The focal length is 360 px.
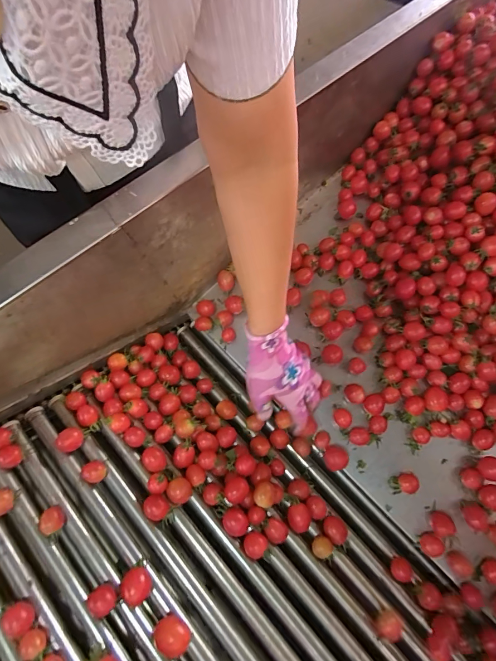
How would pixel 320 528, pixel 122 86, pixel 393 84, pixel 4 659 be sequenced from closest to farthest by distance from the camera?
pixel 122 86
pixel 4 659
pixel 320 528
pixel 393 84

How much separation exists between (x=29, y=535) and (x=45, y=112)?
426 mm

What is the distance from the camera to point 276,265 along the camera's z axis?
0.37 m

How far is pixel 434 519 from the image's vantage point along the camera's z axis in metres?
0.48

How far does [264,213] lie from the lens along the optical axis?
335 mm

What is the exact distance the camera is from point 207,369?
23.62 inches

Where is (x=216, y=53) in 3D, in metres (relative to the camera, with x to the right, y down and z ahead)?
(-0.019, -0.172, 0.225)

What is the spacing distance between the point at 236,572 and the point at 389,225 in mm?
550

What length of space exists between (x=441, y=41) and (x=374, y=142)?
16.6 cm

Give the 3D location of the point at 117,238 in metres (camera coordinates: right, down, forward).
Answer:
(-0.143, -0.101, 0.399)

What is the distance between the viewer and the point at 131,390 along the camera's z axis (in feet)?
1.73

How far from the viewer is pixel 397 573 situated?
1.537 ft

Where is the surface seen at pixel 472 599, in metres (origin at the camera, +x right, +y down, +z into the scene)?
(0.275, 0.329, 0.446)

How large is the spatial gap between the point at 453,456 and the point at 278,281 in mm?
369

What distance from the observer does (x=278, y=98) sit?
26.6 cm

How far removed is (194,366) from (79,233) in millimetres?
262

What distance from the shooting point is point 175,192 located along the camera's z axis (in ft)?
1.35

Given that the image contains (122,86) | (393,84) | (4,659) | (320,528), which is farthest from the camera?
(393,84)

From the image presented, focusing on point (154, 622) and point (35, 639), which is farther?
point (154, 622)

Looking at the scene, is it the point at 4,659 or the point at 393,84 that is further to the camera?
the point at 393,84

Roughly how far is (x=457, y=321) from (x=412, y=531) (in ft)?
0.98

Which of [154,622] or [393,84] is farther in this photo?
[393,84]

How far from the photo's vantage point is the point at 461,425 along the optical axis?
1.645ft
